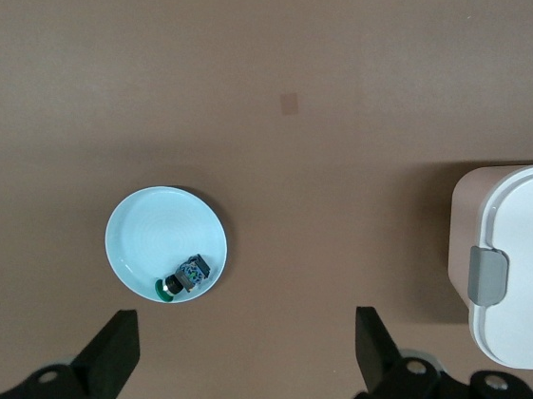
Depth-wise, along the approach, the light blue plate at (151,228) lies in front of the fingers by 39.6 centimeters.
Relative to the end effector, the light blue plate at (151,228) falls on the left.
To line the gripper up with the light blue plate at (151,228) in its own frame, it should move 17.6 centimeters to the left and 5.4 centimeters down.
